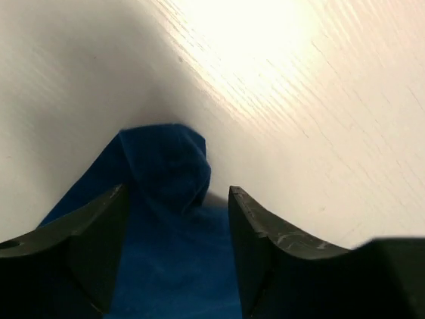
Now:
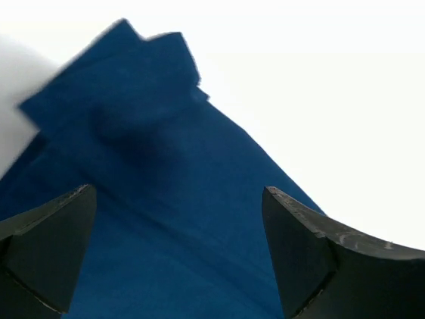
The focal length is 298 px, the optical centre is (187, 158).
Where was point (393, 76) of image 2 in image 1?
[413, 229]
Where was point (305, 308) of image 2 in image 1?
on the gripper
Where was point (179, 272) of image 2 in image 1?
out of view
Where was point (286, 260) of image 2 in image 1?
on the gripper
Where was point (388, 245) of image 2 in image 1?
on the gripper
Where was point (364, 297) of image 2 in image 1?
on the gripper
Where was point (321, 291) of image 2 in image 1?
on the gripper
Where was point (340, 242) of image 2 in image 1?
on the gripper
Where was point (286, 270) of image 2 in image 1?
on the gripper
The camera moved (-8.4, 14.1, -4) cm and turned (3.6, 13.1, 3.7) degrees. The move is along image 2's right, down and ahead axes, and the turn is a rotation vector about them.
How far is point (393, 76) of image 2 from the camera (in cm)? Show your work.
Same point in image 1: (413, 229)
Lens distortion: small
Corrected for the turn = (413, 229) rotated by (-3.6, -13.1, -3.7) degrees = (326, 227)
Parallax in y = 227 - 76 = 151 px
Pixels from centre = 227 - 158 = 69 px
Depth = (focal length · move down - pixels from centre · move ahead) / parallax = (298 · 14.1 - 69 · (-4)) / 151 = (4201.8 - (-276)) / 151 = 4477.8 / 151 = 29.7 cm
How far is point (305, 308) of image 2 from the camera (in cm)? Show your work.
Same point in image 1: it moves with the camera, so can't triangulate
Depth by eye ≈ 9.3 cm
